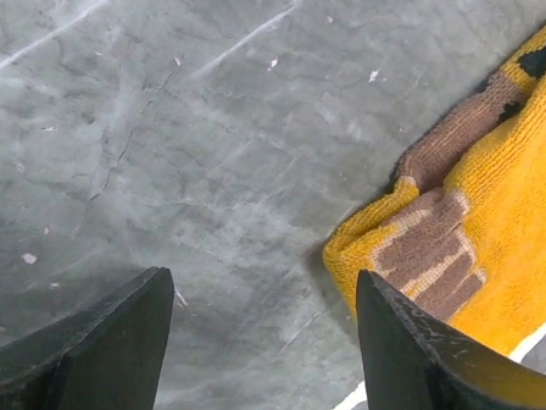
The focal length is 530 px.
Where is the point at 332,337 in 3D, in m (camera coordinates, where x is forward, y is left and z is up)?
(0.210, -0.024, -0.053)

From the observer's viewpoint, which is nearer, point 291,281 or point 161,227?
point 161,227

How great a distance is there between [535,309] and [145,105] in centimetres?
19.2

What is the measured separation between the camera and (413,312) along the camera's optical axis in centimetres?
10.7

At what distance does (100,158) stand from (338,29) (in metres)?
0.083

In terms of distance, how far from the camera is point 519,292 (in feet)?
0.744

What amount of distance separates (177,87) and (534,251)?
6.46 inches

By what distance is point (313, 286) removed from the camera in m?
0.197

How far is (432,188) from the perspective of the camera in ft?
0.621

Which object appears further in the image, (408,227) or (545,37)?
(545,37)

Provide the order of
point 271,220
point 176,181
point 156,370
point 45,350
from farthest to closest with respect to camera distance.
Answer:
point 271,220 > point 176,181 > point 156,370 > point 45,350

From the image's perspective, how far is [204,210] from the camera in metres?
0.166

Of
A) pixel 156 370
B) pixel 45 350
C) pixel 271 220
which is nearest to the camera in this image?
pixel 45 350

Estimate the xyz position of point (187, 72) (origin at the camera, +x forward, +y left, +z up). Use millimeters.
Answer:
(149, 24, 37)

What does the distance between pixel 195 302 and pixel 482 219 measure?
0.349ft

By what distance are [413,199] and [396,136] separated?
0.081ft

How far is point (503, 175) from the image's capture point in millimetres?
182

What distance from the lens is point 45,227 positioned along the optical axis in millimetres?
145

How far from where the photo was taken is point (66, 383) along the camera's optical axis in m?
0.078

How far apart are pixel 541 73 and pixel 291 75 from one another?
0.097 meters

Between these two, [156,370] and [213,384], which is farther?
[213,384]

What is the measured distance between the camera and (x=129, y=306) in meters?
0.111

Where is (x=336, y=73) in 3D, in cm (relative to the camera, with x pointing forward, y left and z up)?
(17.2, -2.1, 4.2)
